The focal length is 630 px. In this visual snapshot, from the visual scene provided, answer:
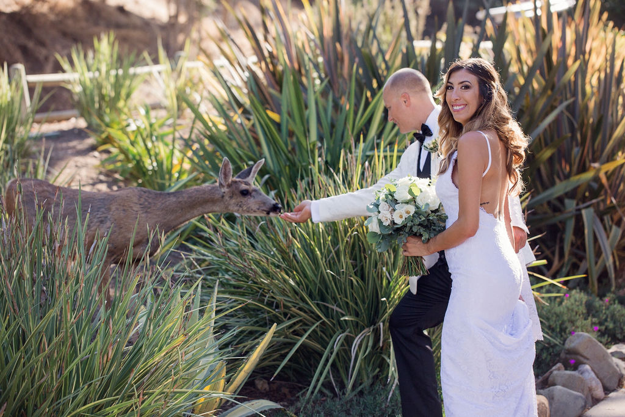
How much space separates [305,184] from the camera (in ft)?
17.9

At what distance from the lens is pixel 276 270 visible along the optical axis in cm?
426

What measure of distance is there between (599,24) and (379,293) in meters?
6.36

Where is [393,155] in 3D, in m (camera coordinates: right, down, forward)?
(0.70, -0.45, 5.48)

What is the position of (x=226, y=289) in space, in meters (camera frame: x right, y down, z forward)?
(-0.60, 0.56, 4.43)

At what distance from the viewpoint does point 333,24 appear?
7.78 metres

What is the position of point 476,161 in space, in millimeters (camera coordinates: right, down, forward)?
(771, -220, 2971)

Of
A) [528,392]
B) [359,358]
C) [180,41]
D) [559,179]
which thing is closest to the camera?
[528,392]

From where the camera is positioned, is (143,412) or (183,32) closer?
(143,412)

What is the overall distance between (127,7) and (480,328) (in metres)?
19.4

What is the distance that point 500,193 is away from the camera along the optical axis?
3.15m

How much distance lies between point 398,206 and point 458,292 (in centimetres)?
52

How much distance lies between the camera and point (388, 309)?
4.32 m

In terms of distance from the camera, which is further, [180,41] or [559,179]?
[180,41]

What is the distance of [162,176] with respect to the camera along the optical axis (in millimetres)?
7828

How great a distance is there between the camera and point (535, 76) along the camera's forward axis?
23.6ft

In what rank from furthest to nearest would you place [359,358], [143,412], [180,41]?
[180,41], [359,358], [143,412]

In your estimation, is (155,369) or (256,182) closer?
(155,369)

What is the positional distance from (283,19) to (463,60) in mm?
4710

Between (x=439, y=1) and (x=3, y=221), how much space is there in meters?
29.4

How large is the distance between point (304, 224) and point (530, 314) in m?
1.75

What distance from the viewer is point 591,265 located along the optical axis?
6297 millimetres

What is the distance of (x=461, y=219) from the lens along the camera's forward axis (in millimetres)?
3027
